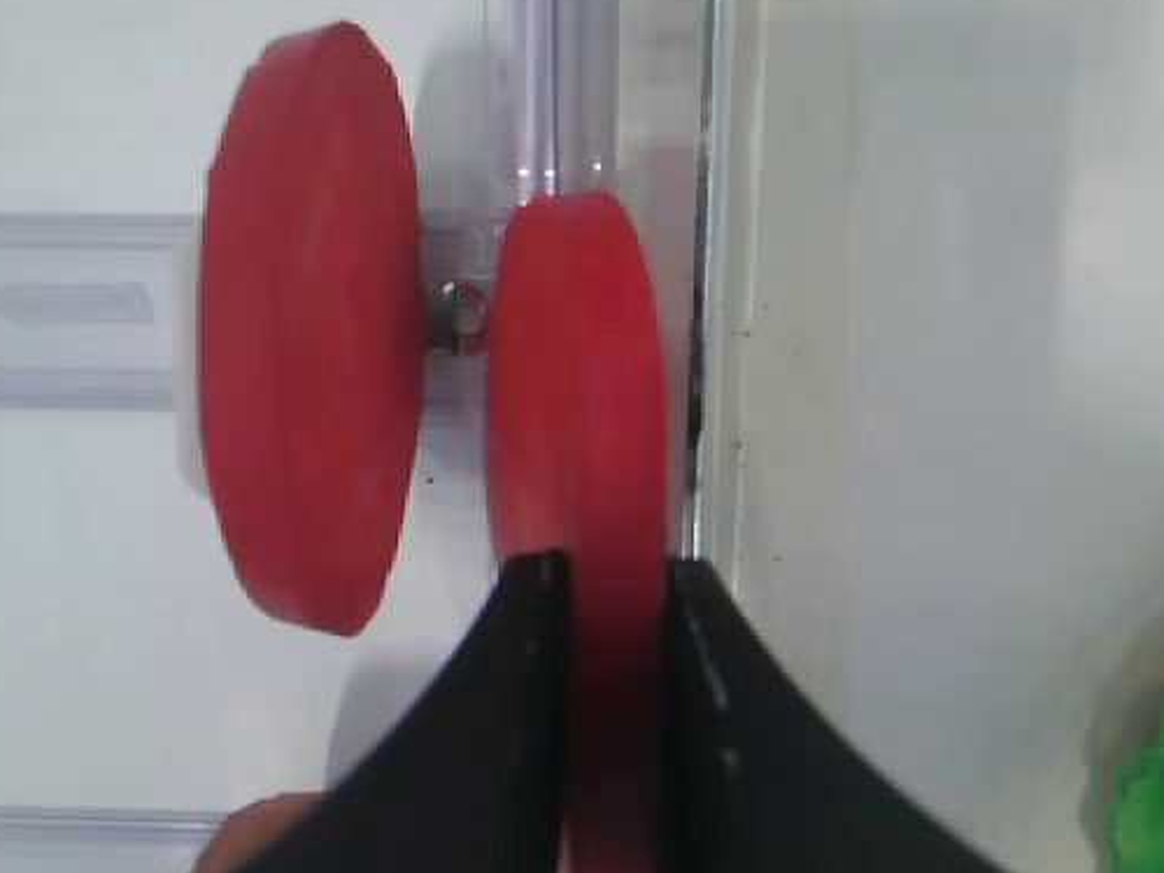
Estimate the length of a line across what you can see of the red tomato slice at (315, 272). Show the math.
Real size ≈ 7.0 cm
Endpoints: (296, 622), (329, 27)
Apparent size = √((329 - 296)² + (622 - 27)²) = 596 px
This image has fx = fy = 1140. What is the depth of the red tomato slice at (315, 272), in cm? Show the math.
Distance from the camera = focal length · real size / apparent size = 1140 · 7.0 / 596 = 13.4 cm
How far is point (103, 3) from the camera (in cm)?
19.2
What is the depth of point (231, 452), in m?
0.116
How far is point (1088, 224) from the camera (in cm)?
19.2
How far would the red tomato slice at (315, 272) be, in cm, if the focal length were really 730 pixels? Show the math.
Distance from the camera = focal length · real size / apparent size = 730 · 7.0 / 596 = 8.6 cm
